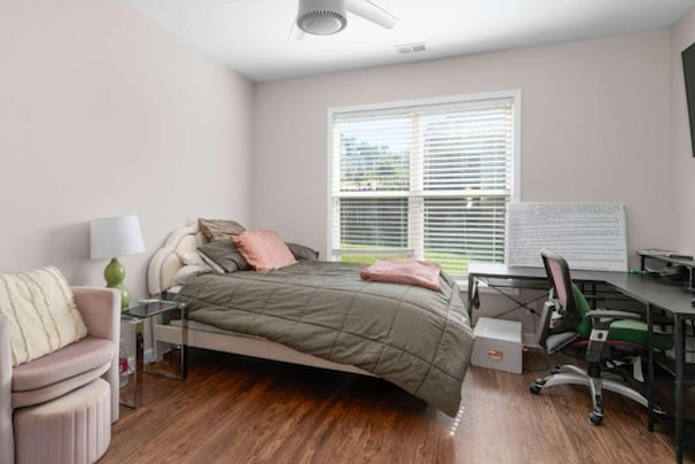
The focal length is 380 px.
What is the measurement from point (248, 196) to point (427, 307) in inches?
108

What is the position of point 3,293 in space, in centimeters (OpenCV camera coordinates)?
(-160, 28, 167)

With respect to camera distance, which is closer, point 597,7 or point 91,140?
point 91,140

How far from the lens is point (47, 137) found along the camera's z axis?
7.11ft

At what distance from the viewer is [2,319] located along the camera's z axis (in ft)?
4.92

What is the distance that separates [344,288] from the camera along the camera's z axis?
2538mm

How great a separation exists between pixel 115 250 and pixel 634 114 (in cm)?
415

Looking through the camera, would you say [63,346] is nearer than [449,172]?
Yes

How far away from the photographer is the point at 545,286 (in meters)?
3.34

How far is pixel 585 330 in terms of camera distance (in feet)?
8.18

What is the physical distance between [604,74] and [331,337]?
3236mm

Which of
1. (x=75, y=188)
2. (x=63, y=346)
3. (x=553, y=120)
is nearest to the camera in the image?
(x=63, y=346)

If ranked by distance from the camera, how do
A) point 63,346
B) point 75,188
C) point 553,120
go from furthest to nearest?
point 553,120 → point 75,188 → point 63,346

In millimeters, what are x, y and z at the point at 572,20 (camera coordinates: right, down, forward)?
(1752, -1662, 3121)

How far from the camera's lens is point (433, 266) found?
3.25m

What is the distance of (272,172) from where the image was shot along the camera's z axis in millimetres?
4422

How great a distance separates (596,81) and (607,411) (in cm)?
265

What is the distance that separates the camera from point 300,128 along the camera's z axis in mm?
4315

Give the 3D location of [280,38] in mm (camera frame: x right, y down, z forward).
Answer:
(-596, -1699, 3285)

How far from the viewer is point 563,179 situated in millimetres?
3587

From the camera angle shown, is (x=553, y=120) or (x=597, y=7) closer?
(x=597, y=7)

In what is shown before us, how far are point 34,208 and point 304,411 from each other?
78.2 inches

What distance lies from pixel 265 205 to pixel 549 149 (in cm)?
295
